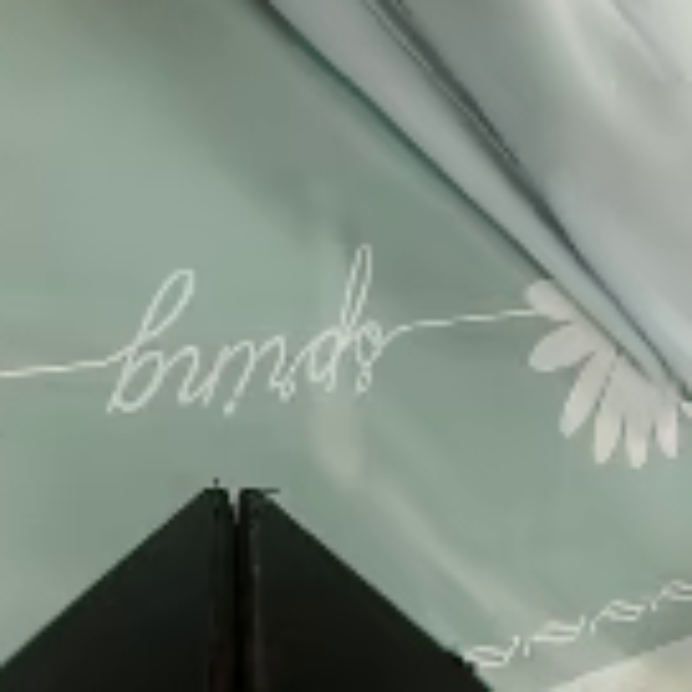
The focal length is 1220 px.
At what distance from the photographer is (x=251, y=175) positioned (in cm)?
34.7

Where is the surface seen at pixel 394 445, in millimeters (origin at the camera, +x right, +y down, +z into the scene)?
(15, 31, 384)

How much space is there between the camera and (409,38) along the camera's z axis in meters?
0.384

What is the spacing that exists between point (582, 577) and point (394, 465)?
4.02 inches

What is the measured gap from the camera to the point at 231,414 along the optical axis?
1.131 ft

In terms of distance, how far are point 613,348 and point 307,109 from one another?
0.158m

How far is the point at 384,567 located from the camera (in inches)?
15.09

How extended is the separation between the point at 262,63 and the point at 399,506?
143 millimetres

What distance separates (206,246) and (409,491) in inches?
4.22

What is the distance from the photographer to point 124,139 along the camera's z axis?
12.63 inches

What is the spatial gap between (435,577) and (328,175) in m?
0.134

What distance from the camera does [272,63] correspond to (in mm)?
350

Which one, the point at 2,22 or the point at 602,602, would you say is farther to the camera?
the point at 602,602

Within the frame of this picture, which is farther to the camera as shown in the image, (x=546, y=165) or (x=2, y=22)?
(x=546, y=165)

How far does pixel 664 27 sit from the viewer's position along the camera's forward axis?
0.463m

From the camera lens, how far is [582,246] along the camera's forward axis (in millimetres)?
436

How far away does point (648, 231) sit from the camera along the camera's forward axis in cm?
46.1

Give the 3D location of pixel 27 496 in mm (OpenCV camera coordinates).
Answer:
(-81, 38, 305)

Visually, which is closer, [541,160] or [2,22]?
[2,22]

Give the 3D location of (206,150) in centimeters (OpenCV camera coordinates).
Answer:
(-3.9, -5.4, 33.7)

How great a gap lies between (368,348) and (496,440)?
0.211 feet
